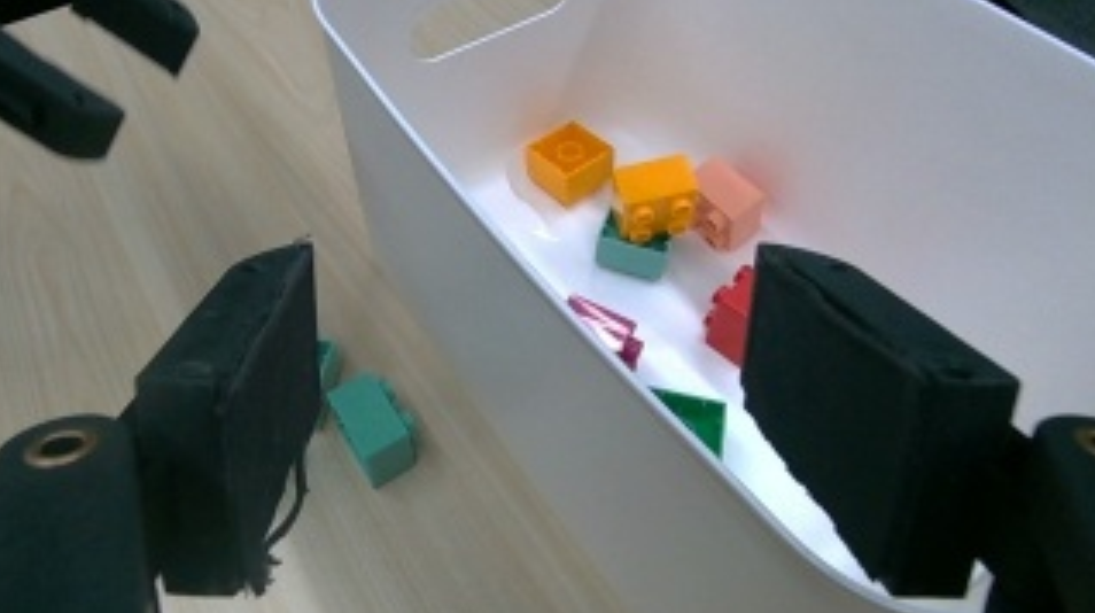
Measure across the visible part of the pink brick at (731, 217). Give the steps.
Real span: about 4.0 cm
Edge pixels: (731, 163), (731, 249)
Span in pixels = 249 - 163 = 86 px
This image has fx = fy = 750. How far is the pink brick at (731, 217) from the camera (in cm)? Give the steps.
Distance from the camera = focal length * real span / span in pixels = 750 * 4.0 / 86 = 34.9 cm
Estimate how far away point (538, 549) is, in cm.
27.8
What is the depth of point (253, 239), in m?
0.371
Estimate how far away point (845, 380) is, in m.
0.077
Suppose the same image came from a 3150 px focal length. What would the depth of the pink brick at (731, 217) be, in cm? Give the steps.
Distance from the camera = focal length * real span / span in pixels = 3150 * 4.0 / 86 = 146.5 cm
